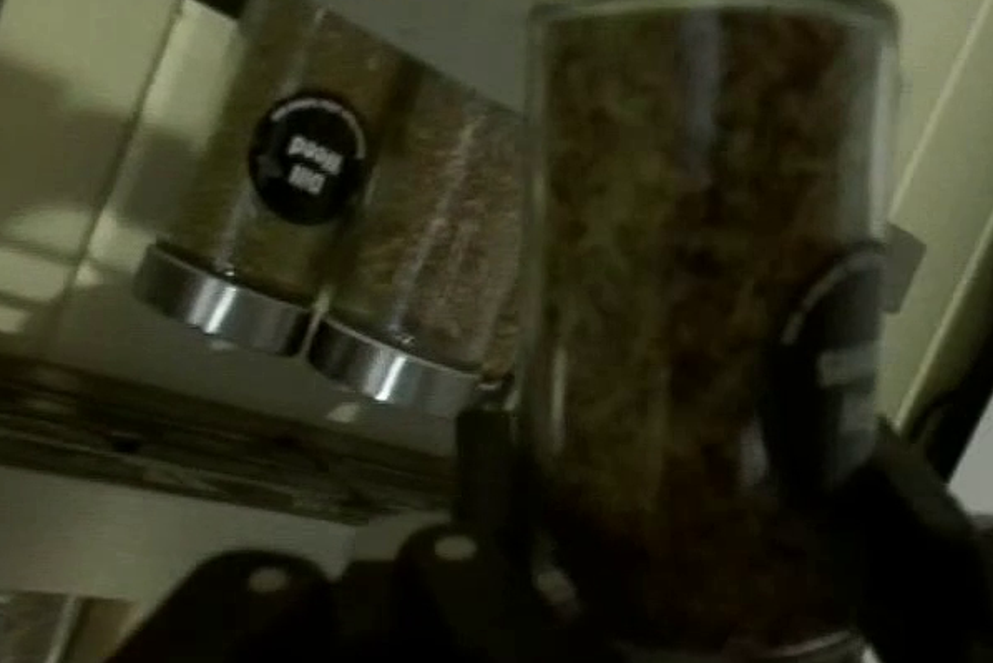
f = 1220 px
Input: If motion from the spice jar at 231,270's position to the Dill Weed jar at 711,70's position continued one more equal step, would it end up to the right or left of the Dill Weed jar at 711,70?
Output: right
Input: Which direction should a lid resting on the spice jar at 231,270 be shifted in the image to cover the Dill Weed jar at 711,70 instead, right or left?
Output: right
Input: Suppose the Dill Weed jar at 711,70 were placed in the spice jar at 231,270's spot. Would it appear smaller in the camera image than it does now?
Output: yes
